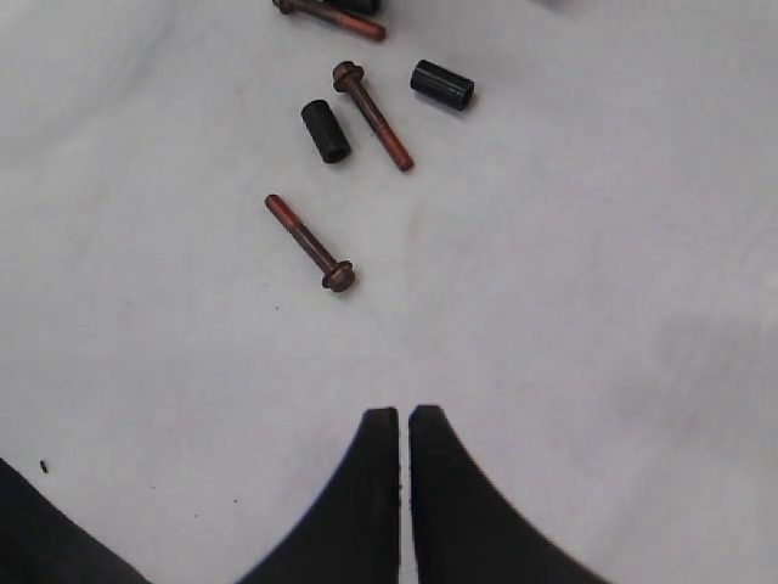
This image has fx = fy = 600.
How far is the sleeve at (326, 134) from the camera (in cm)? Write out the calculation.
Real size ≈ 3.8 cm
Edges: (311, 103), (340, 161)
Size in the image = √((340 − 311)² + (161 − 103)²) = 65 px
Depth = focal length × real size / size in the image = 600 × 3.8 / 65 = 35.1 cm
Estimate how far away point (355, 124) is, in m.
0.360
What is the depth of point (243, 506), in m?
0.326
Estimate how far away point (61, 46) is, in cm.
40.8
